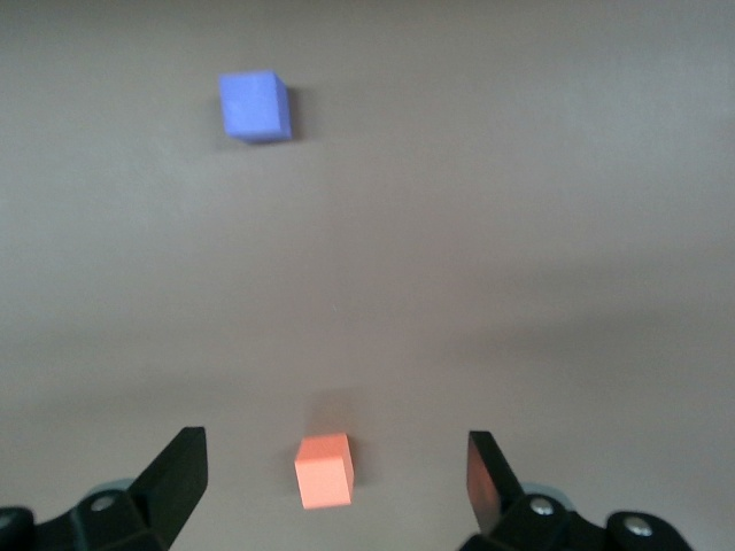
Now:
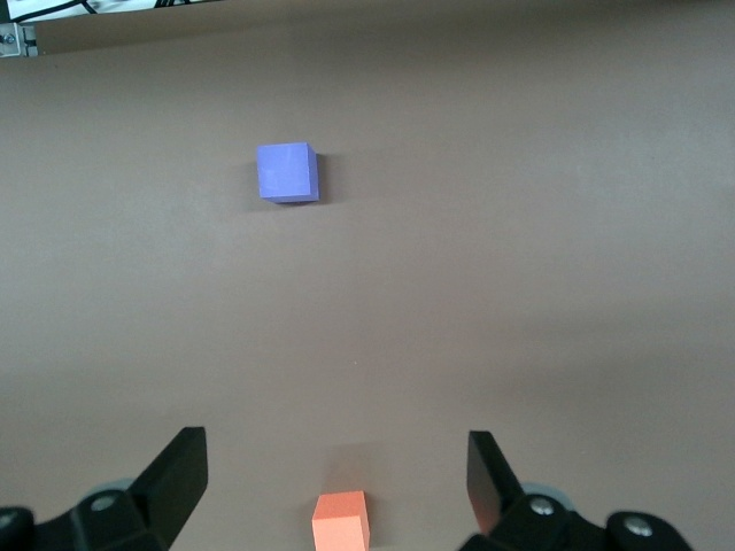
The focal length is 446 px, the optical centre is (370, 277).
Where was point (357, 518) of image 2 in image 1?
[340, 460]
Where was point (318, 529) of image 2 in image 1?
[302, 471]
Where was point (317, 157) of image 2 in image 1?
[287, 90]
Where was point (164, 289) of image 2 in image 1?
[132, 237]
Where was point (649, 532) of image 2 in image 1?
on the gripper
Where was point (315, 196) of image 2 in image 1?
[286, 133]
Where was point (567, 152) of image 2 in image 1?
[555, 80]
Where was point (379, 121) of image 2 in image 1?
[353, 48]
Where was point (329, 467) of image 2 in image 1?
[311, 412]
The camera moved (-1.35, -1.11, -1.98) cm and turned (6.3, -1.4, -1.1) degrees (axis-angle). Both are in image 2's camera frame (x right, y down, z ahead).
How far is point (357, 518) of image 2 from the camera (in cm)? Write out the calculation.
In image 1: (340, 460)
Lens distortion: small
With the camera's turn undone = (340, 460) rotated by (-6.3, 1.4, 1.1) degrees = (345, 519)
Shift in x = 345 − 357 = -12 px
Pixels from centre = 345 − 370 = -25 px
Depth = (focal length × move right − pixels from centre × move ahead) / shift = (446 × (-1.35) − (-25) × (-1.98)) / (-12) = (-602.1 − 49.5) / (-12) = -651.6 / (-12) = 54.3 cm
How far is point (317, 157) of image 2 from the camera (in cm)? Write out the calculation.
In image 1: (287, 90)
Lens distortion: small
With the camera's turn undone = (287, 90) rotated by (-6.3, 1.4, 1.1) degrees = (304, 145)
Shift in x = 304 − 317 = -13 px
Pixels from centre = 304 − 370 = -66 px
Depth = (focal length × move right − pixels from centre × move ahead) / shift = (446 × (-1.35) − (-66) × (-1.98)) / (-13) = (-602.1 − 130.68) / (-13) = -732.78 / (-13) = 56.4 cm
